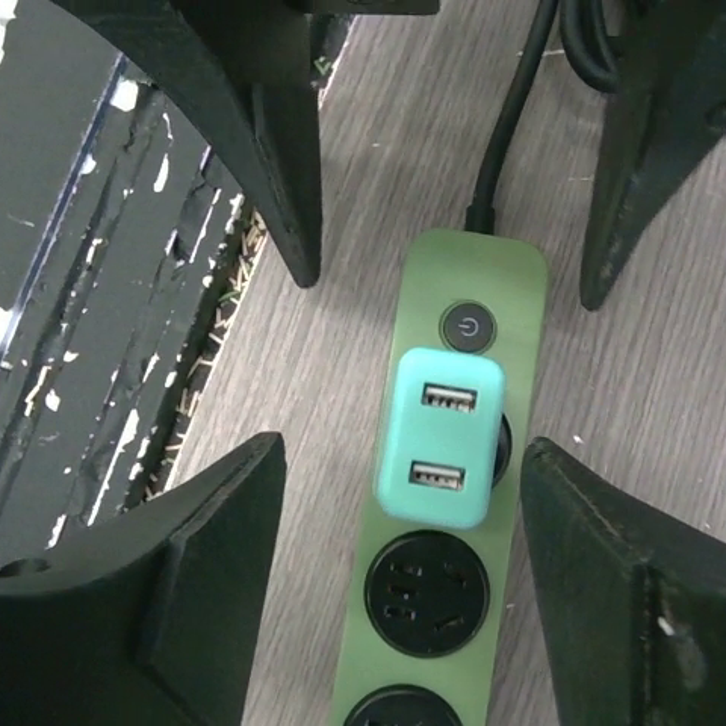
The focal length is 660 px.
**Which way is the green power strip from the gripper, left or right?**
right

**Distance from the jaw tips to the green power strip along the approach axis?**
around 2.8 inches

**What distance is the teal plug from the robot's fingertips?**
around 0.4 inches

